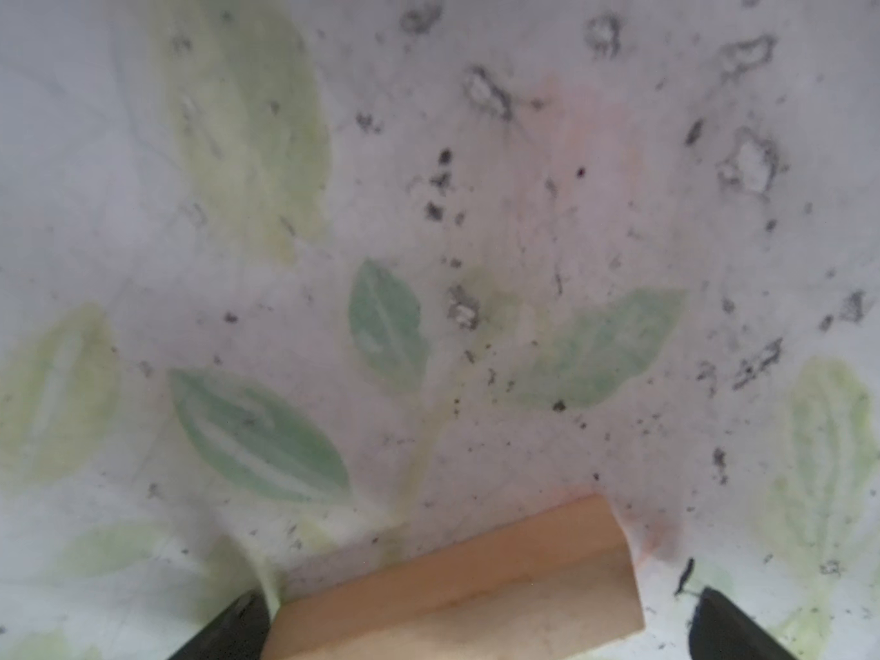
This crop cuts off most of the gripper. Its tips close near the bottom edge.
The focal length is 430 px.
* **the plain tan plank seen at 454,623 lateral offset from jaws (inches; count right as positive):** -0.2
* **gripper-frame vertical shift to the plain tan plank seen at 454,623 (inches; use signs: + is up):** 0.3
